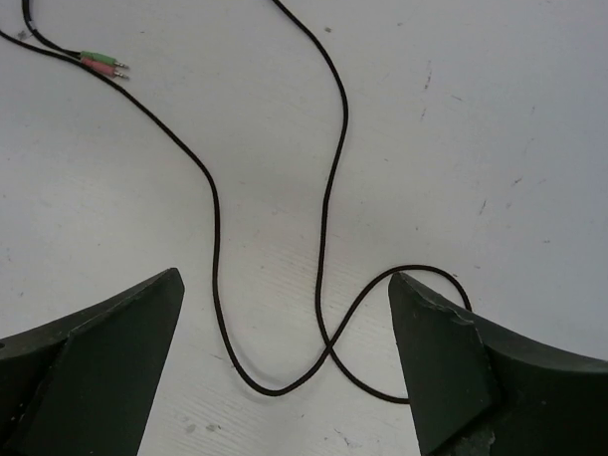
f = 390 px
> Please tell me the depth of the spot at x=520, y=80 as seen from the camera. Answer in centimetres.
38.2 cm
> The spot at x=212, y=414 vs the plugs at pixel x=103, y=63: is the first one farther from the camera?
No
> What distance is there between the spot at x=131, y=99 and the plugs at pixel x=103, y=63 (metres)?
0.048 m
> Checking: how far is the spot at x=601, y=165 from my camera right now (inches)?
14.2 in
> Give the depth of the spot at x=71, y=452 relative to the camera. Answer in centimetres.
7.8 cm
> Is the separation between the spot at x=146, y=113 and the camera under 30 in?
Yes
